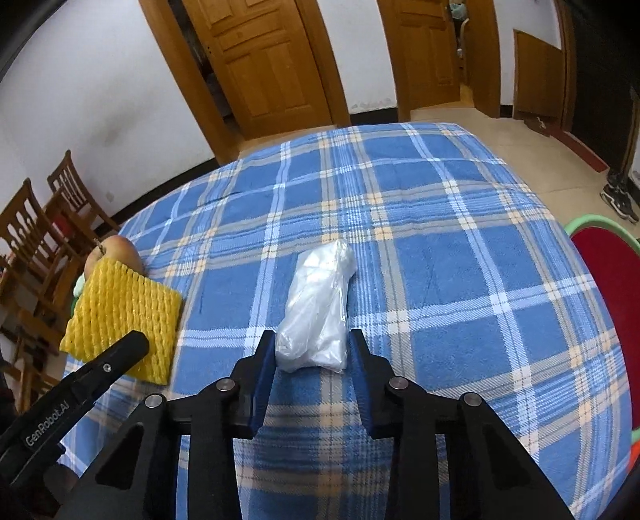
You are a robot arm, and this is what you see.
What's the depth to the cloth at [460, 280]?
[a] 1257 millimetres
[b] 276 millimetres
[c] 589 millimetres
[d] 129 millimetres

[d] 129 millimetres

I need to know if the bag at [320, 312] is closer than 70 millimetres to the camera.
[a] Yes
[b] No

[b] No

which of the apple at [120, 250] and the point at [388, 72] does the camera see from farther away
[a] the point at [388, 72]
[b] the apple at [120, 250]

[a] the point at [388, 72]

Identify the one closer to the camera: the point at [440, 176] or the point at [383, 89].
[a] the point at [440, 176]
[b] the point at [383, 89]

[a] the point at [440, 176]

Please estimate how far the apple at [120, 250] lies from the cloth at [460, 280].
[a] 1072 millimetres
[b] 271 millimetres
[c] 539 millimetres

[b] 271 millimetres

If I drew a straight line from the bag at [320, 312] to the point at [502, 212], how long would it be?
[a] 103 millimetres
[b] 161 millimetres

[b] 161 millimetres

